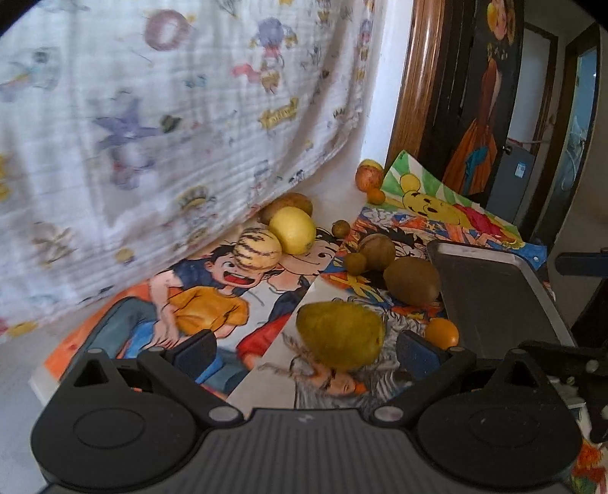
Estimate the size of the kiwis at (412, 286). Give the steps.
Real size ≈ 5.3 cm
Edges: (412, 257), (412, 305)
Apparent size = 305 - 257 = 48 px
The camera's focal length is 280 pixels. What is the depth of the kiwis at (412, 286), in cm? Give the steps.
Distance from the camera = focal length × real size / apparent size = 280 × 5.3 / 48 = 30.9 cm
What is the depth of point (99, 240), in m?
0.163
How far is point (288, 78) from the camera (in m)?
0.266
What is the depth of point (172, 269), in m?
0.273
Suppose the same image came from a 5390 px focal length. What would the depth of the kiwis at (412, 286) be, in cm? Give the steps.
Distance from the camera = focal length × real size / apparent size = 5390 × 5.3 / 48 = 595.1 cm
